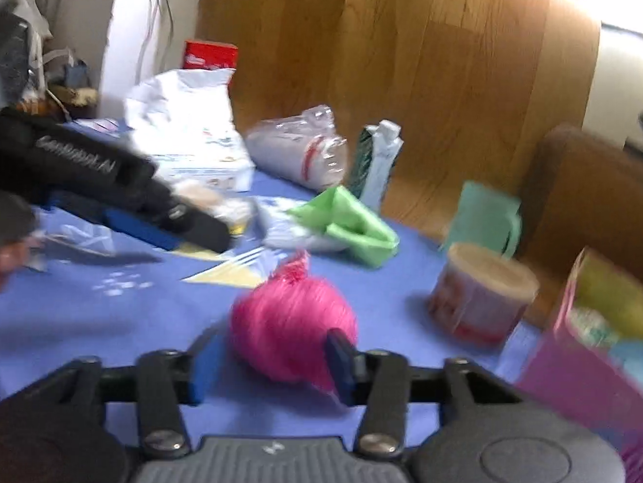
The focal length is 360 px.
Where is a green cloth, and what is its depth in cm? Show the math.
Position in the image: (335, 213)
Endpoints: (312, 199), (397, 251)
Size in pixels = √((397 - 312)² + (251 - 199)²) = 100 px
Real size ≈ 9.5 cm
Depth = focal length × real size / size in pixels = 360 × 9.5 / 100 = 34.2 cm
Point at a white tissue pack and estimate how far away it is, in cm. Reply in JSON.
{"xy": [179, 112], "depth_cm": 36.2}
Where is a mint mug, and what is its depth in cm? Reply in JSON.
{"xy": [486, 220], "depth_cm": 37.0}
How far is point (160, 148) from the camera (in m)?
0.34
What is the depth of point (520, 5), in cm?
32.6
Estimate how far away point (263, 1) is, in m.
0.56
